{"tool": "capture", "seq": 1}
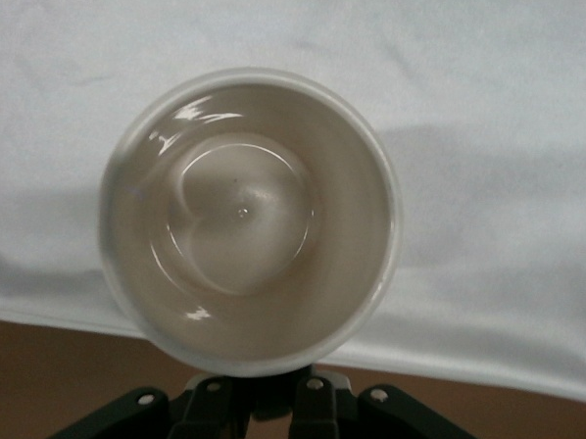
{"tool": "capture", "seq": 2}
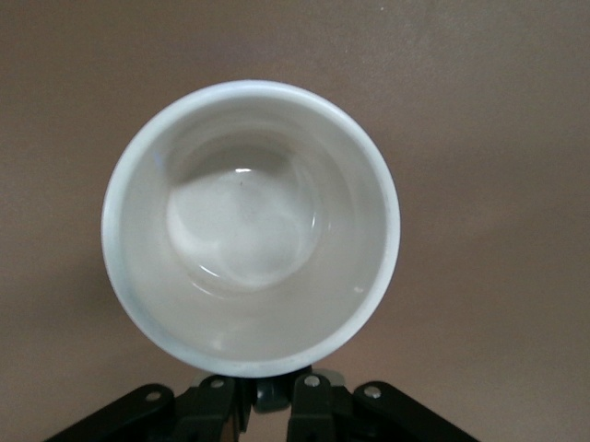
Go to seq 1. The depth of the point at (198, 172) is 22 cm.
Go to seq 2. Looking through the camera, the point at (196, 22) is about 18 cm away.
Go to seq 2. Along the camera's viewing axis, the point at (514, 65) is 20 cm out.
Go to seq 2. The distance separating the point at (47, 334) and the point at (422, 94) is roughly 25 cm.
